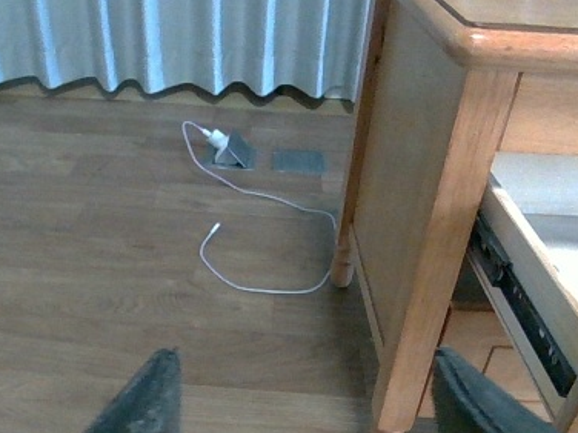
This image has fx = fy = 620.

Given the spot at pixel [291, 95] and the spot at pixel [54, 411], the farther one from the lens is the spot at pixel [291, 95].
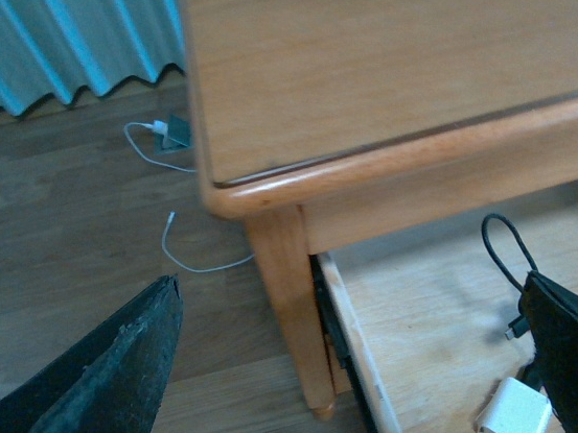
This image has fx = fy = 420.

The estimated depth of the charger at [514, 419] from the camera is 0.30 m.
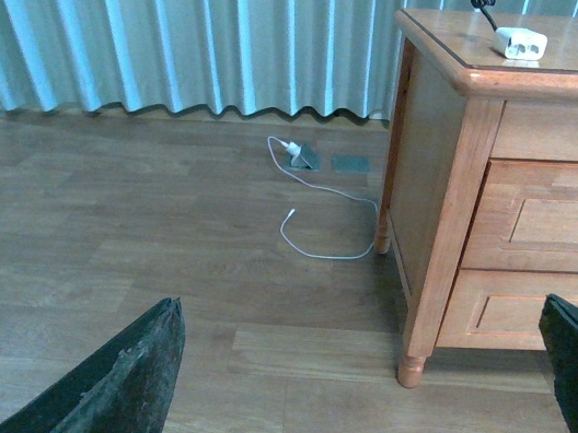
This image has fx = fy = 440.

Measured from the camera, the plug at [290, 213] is 1.15 m away.
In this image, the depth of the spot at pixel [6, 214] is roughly 1.13 m.
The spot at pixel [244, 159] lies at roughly 1.42 m from the camera.
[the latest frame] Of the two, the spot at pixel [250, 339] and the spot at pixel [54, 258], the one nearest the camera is the spot at pixel [250, 339].
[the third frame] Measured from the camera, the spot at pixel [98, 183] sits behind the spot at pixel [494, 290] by 0.72 m.
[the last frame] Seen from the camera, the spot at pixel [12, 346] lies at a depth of 0.79 m.
